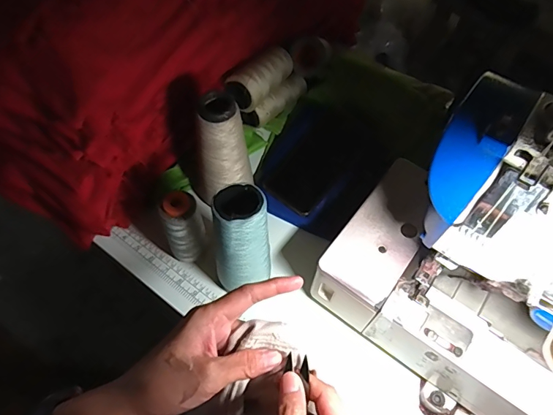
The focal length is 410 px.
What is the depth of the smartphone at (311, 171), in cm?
56.4
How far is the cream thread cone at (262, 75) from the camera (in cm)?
59.7
